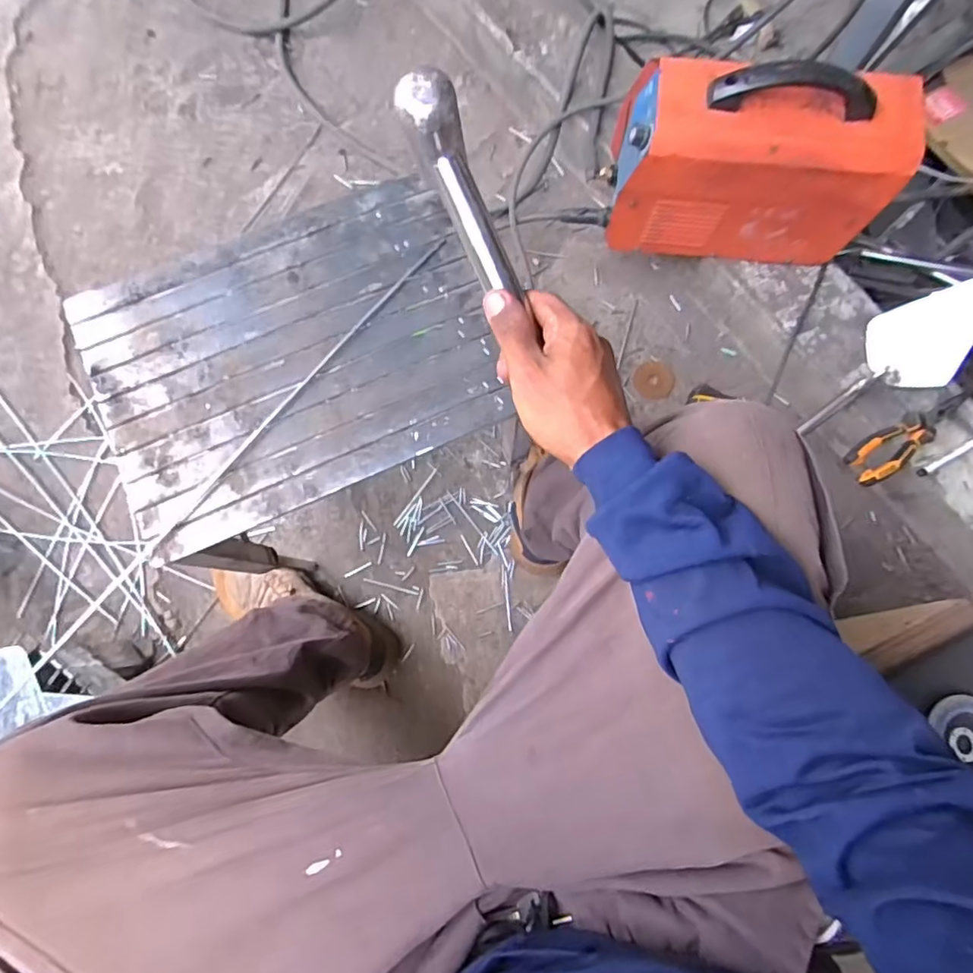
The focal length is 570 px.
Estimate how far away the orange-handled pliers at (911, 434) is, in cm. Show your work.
Opposite edges: (853, 472), (965, 397)
True span parallel to the image plane ≈ 18.4 cm
Apparent span = √((965 − 853)² + (472 − 397)²) = 135 px
Distance = focal length × true span / apparent span = 570 × 18.4 / 135 = 77.7 cm
